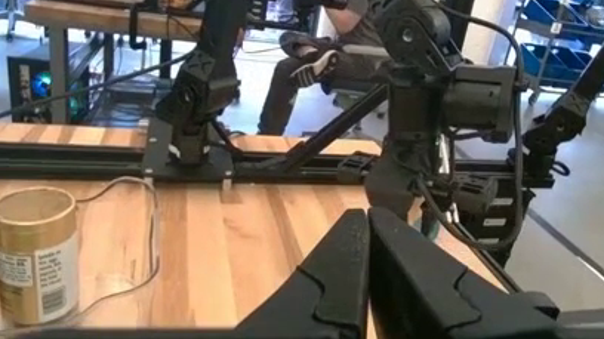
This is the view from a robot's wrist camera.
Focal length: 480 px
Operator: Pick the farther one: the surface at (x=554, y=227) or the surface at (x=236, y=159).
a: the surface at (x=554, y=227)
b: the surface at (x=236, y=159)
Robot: a
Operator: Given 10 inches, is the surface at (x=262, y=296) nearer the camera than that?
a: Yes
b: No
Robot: b
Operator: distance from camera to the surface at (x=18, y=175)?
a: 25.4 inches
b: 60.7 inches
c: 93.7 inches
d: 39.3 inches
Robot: a
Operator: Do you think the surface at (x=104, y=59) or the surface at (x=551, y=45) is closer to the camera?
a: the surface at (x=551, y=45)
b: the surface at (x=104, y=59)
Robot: b
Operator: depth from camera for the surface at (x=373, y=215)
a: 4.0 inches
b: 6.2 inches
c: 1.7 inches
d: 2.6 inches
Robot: a
